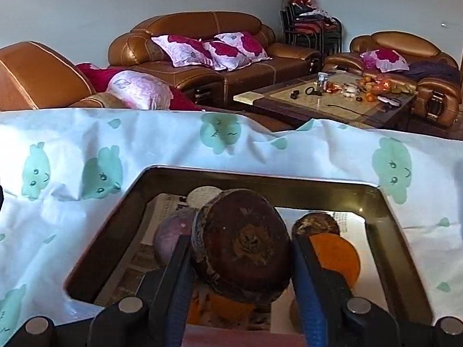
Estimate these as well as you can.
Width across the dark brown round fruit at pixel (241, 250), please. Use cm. 3.4 centimetres.
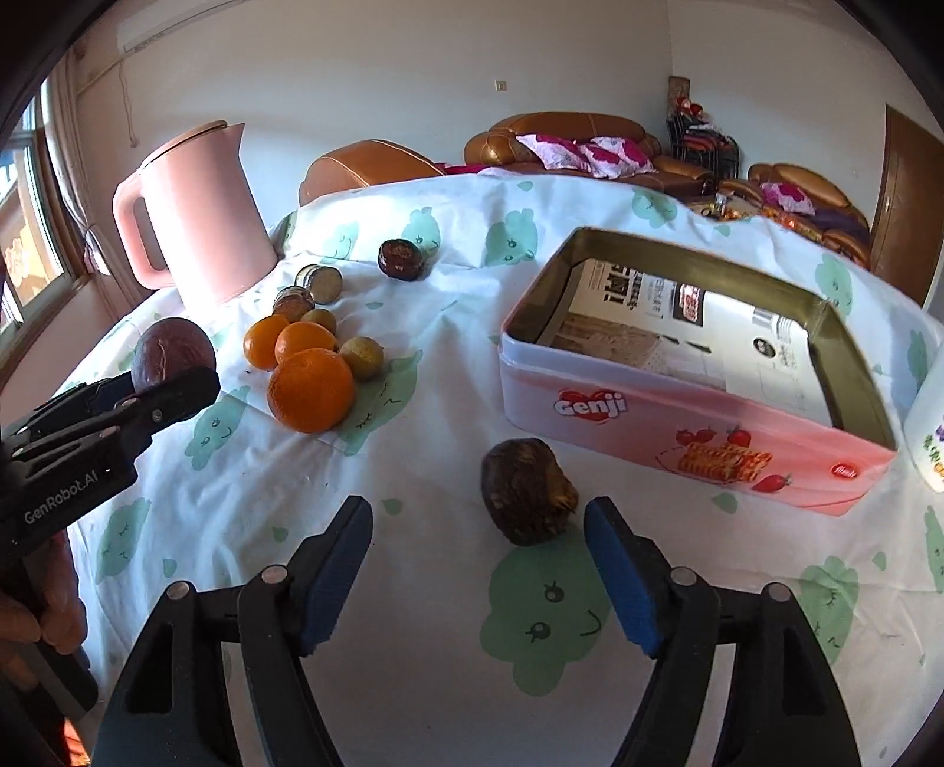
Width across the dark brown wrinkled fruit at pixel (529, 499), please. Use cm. 2.8 centimetres.
